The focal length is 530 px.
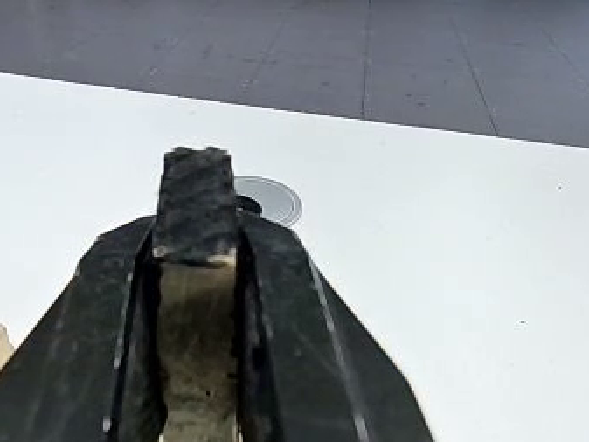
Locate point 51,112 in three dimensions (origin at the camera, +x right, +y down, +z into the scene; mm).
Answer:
(-178, -80, 365)

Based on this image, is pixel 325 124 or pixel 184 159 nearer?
pixel 184 159

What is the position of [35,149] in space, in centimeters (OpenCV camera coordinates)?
(-16.9, -4.7, 32.5)

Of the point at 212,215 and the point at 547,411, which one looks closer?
the point at 212,215

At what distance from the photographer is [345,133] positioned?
0.381m

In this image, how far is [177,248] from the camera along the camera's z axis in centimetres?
7.1

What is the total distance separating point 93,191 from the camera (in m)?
0.296

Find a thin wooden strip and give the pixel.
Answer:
(198, 324)

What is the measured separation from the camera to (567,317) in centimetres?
26.4

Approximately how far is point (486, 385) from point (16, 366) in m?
0.204

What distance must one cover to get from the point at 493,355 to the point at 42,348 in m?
0.215

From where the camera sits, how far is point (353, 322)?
2.72 inches

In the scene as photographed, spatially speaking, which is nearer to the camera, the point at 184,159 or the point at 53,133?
the point at 184,159

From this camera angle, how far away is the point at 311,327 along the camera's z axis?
6.6 cm

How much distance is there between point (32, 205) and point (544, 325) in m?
0.259

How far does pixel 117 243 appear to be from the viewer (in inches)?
3.05

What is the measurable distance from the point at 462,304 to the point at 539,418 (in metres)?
0.057

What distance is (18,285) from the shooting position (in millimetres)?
227
